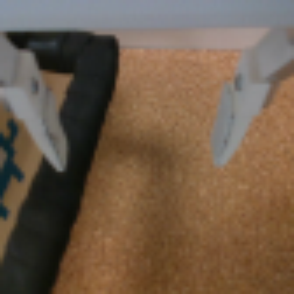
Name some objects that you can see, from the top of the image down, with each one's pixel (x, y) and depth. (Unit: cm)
1. cardboard box: [19, 155], 29.9 cm
2. black foam tube: [33, 257], 18.8 cm

